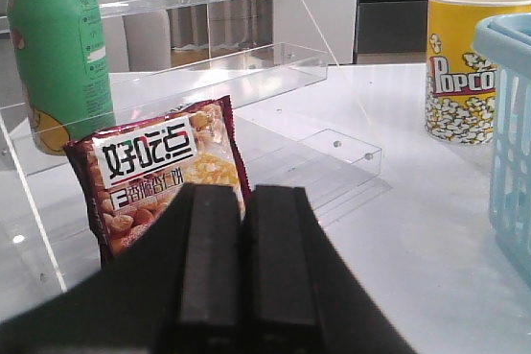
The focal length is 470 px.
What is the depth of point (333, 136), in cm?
62.4
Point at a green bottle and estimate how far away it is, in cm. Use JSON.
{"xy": [53, 11], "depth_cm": 33.3}
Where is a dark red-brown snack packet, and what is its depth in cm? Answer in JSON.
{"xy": [131, 167], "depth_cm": 34.9}
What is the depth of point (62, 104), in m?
0.356
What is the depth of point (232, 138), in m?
0.409
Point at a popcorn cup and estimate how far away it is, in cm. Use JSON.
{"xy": [459, 105], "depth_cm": 56.8}
